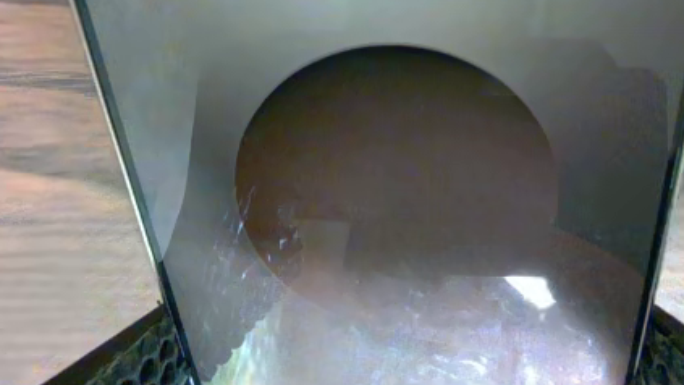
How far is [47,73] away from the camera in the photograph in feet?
0.313

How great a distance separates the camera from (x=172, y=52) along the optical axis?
71 mm

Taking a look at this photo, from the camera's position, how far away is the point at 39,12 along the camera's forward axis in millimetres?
90

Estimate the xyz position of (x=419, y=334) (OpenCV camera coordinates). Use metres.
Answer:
(0.013, 0.023, 0.086)

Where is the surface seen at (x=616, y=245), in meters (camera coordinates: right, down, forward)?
(0.042, 0.008, 0.076)

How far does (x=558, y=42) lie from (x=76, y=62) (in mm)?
79

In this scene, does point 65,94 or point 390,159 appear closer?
point 390,159

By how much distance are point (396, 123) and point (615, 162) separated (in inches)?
1.23

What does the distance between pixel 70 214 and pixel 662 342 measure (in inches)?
4.48

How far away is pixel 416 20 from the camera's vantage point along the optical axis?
6.4 cm

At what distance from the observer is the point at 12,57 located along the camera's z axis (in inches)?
3.72

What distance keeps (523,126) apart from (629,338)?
4.3 cm

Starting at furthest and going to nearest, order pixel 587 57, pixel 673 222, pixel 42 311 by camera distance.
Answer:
pixel 42 311 → pixel 673 222 → pixel 587 57

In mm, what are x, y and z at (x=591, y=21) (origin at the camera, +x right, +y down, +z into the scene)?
(31, -21, 62)

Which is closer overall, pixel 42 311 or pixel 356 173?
pixel 356 173

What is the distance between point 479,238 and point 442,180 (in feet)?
0.037

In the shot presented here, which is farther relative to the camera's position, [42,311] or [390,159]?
[42,311]

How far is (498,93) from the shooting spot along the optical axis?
0.221 feet

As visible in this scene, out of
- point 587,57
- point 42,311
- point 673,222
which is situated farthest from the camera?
point 42,311

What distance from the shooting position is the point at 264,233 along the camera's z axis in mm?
82

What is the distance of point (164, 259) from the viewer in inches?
3.41

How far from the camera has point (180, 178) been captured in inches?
3.13
